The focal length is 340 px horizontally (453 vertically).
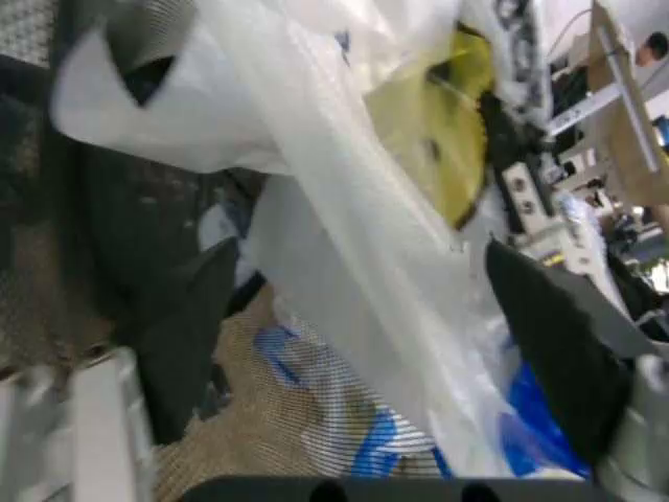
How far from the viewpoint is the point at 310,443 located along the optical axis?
0.560 m

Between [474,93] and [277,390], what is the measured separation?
0.475 metres

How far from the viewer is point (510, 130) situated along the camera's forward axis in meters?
0.181

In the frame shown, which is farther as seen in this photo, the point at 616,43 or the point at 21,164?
the point at 616,43

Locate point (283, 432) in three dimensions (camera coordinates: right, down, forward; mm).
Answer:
(-78, 219, 548)

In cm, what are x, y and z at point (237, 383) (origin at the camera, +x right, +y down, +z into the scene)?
(-14.3, 14.8, 51.1)

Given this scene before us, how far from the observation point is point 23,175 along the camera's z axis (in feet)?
1.262

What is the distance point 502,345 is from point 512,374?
12mm

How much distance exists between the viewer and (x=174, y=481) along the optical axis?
16.20 inches

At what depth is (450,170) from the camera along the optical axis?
7.58 inches

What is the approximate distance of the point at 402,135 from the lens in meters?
0.188

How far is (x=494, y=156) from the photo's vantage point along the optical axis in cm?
18.6

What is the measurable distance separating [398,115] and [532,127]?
0.229 ft

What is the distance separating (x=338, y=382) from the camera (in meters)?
0.565

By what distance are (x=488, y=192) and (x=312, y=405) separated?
479 millimetres

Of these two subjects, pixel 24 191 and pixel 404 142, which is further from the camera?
pixel 24 191

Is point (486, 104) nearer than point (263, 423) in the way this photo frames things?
Yes

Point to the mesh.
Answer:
(43, 263)
